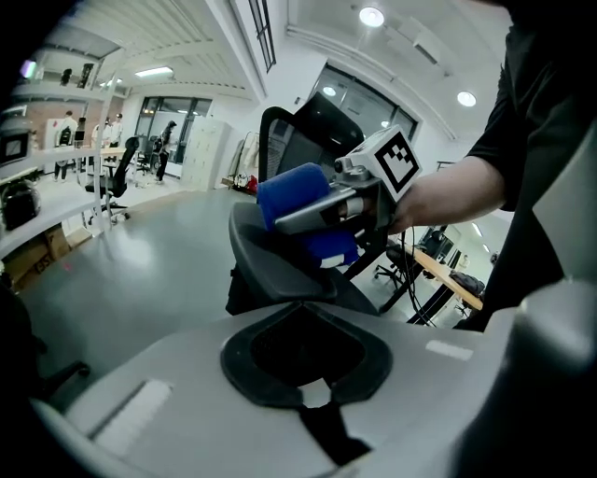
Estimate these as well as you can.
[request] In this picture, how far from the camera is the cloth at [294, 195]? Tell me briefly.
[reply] Looks like 0.5 ft.
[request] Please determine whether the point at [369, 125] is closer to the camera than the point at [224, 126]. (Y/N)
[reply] N.
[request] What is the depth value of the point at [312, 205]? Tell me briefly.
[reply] Close to 0.5 ft.
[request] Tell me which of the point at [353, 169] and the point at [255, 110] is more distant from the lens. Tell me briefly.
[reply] The point at [255, 110] sits farther back.
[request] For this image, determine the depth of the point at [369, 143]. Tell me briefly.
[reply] About 0.5 ft from the camera.
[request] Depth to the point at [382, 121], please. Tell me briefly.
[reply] Its depth is about 11.1 ft.
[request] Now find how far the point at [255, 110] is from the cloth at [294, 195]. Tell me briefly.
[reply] About 14.2 ft apart.
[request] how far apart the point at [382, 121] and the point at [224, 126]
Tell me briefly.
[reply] Straight line: 15.1 ft.
